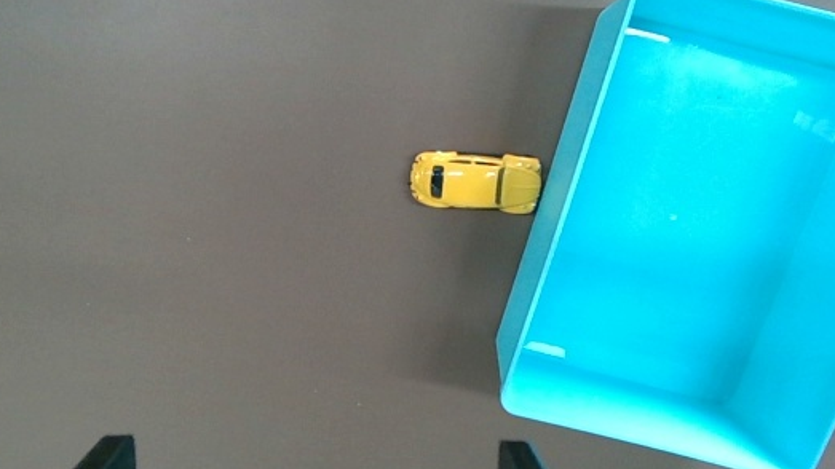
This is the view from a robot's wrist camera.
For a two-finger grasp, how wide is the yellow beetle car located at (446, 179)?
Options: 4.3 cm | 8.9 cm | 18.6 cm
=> 4.3 cm
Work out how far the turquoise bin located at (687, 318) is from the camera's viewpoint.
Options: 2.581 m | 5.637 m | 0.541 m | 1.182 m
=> 0.541 m
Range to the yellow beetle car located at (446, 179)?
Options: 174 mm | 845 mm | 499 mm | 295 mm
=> 499 mm
